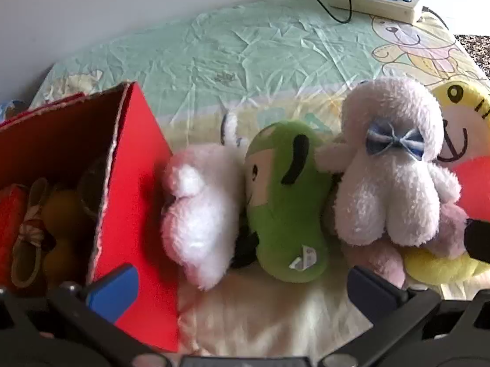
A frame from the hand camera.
I'm wondering whether the green plush seen at (285, 188) is less wide than 3 cm. (Y/N)
=> N
How long does the green plush seen at (285, 188) measure from end to end? Reply in plain English.
=> close to 12.4 cm
For this image, determine the depth of the red cardboard box. Reply in plain English.
=> The camera is 28.2 cm from the red cardboard box.
Which is closer to the camera if you compare the white bunny plush seen at (392, 188) and the green plush seen at (285, 188)? Reply in plain English.
=> The white bunny plush is closer to the camera.
